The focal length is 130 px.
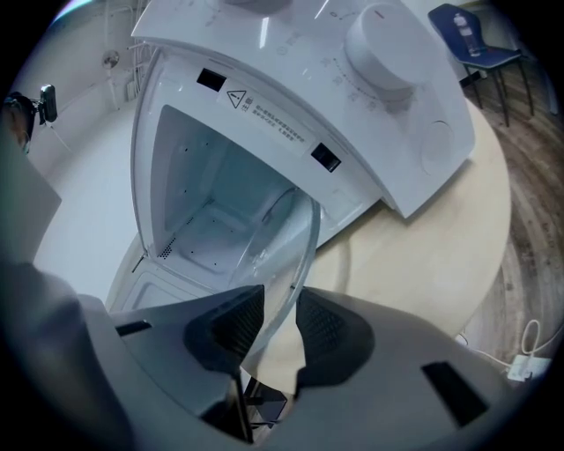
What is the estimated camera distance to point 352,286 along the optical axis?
113 millimetres

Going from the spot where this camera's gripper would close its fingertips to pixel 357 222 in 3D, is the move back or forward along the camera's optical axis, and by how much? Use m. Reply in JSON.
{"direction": "forward", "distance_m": 0.042}

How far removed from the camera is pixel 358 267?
11.9 centimetres

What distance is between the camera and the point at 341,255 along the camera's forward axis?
0.476 ft

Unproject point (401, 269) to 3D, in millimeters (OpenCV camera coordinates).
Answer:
(93, 37, 80)

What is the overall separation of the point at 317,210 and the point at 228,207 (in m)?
0.380

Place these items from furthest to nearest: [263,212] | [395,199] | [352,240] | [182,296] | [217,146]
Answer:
[263,212] > [217,146] > [182,296] > [352,240] > [395,199]

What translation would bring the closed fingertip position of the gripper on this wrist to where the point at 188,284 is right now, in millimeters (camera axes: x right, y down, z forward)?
(-191, 79, 123)

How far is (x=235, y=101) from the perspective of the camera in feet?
0.230

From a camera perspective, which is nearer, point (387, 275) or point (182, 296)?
point (387, 275)

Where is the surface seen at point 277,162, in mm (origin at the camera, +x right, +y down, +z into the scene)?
(-4, -46, 99)

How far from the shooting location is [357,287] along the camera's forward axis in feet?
0.353

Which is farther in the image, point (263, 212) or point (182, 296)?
point (263, 212)

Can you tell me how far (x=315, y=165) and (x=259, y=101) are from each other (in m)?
0.061

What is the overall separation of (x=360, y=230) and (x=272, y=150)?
12.5cm

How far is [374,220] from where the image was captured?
0.420 ft

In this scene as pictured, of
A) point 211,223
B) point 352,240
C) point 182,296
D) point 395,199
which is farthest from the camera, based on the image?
point 211,223

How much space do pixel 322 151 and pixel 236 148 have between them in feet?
0.990

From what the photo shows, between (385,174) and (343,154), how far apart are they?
0.121ft

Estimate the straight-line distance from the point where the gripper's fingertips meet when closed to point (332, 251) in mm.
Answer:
89

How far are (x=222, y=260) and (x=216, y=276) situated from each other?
0.053 meters

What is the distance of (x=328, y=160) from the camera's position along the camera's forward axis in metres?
0.094

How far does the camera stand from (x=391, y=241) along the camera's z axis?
99mm

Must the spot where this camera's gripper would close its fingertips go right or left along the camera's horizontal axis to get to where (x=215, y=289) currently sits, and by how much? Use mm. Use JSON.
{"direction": "left", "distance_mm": 140}

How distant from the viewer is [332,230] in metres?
0.136

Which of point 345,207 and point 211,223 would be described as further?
point 211,223

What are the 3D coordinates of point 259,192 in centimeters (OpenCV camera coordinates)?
(-7.0, -9.1, 39.9)
